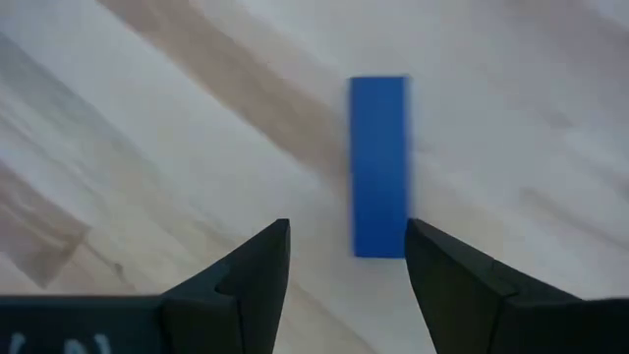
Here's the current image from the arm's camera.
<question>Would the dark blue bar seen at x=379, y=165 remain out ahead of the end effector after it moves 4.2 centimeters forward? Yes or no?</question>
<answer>No</answer>
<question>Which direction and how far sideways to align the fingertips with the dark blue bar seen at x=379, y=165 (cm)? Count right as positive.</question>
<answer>+1.4</answer>
